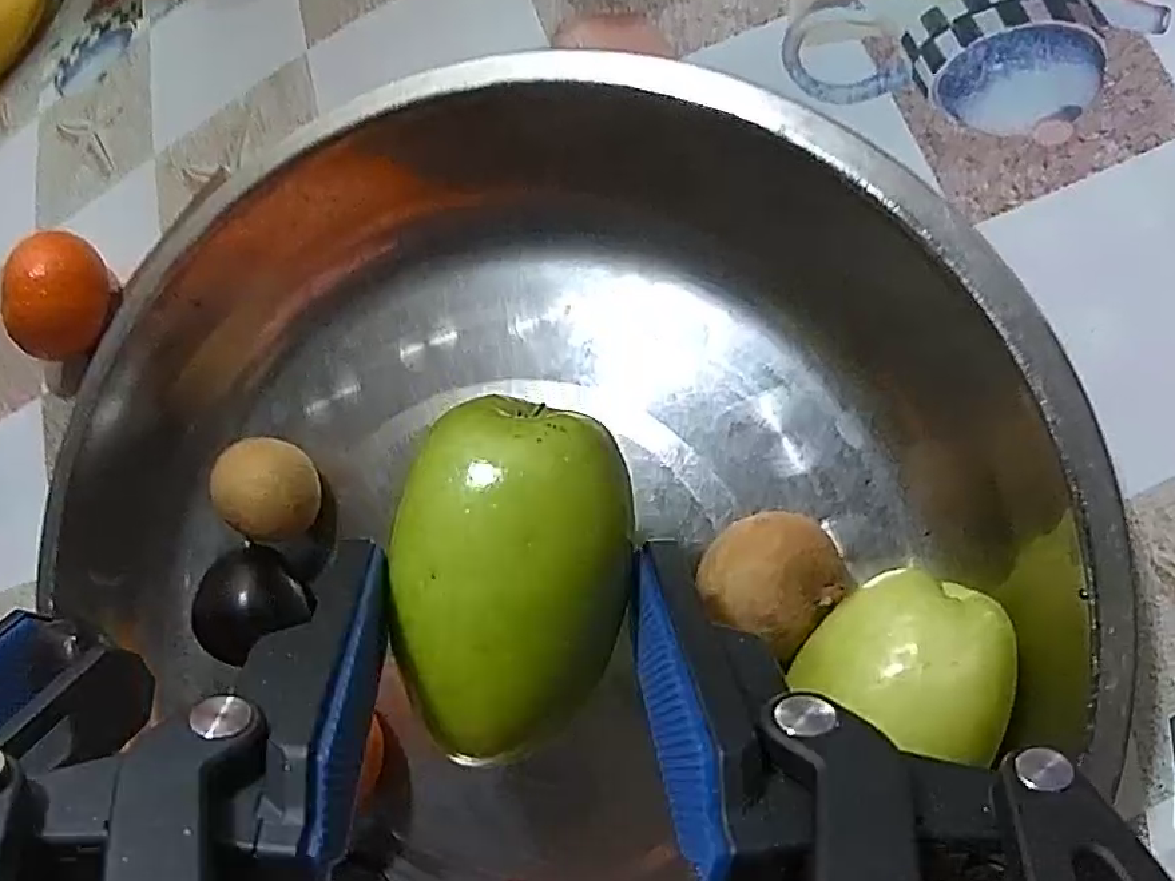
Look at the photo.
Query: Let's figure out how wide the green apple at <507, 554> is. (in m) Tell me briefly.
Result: 0.03 m
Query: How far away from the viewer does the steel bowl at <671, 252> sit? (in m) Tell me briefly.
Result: Estimated at 0.17 m.
